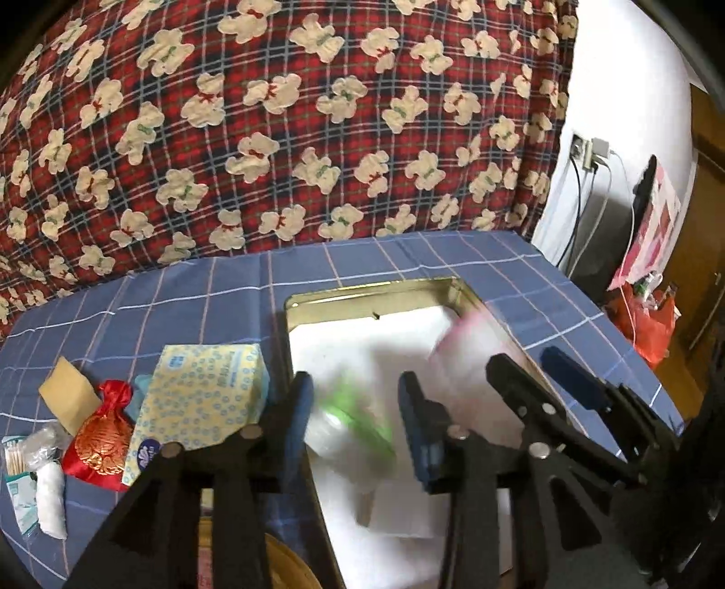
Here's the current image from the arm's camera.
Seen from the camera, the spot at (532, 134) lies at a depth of 40 cm.
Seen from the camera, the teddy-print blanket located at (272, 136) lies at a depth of 31 cm.
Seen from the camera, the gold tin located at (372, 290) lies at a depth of 29 cm.
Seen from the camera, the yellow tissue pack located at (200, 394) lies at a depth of 16 cm.
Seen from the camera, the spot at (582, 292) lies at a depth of 39 cm.
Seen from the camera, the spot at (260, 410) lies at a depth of 19 cm.
